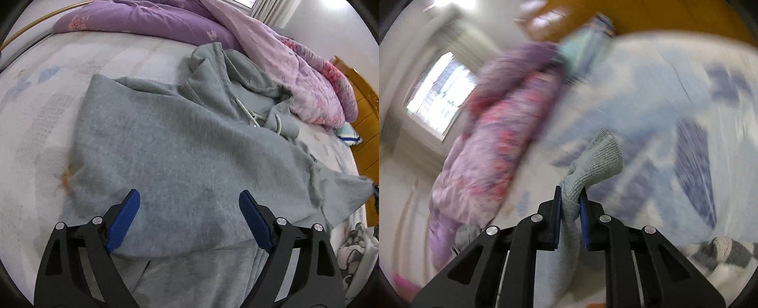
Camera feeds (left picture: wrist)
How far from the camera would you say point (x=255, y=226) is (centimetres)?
Approx. 8 cm.
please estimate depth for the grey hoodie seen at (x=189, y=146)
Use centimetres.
Approx. 16 cm.
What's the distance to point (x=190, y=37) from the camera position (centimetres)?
Approx. 34 cm.
